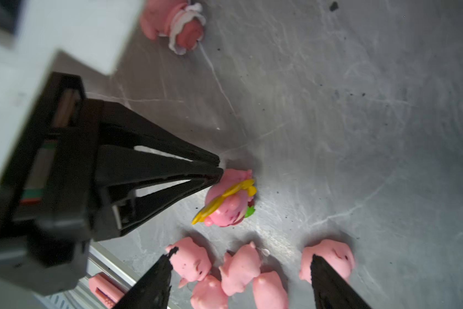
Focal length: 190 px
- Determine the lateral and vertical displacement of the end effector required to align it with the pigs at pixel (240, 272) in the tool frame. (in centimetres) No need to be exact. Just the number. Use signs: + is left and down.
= +0, +8
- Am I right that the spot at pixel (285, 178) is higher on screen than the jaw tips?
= yes
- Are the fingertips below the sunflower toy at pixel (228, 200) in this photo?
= yes
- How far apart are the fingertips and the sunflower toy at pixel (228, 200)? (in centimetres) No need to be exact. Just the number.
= 6
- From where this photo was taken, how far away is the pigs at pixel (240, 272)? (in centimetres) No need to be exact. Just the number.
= 17
